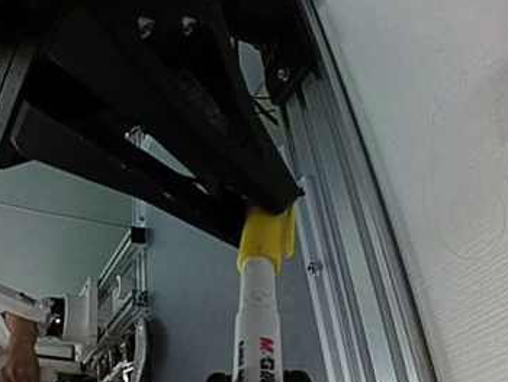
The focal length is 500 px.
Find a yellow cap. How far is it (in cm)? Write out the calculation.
Location: (269, 237)
Edges: (241, 238), (295, 238)
Size in the image = 295 − 241 = 54 px
True size ≈ 1.5 cm
Distance from the camera = focal length × true size / size in the image = 500 × 1.5 / 54 = 13.9 cm
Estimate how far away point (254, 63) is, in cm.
58.4
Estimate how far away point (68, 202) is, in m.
1.66
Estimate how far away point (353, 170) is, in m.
0.40
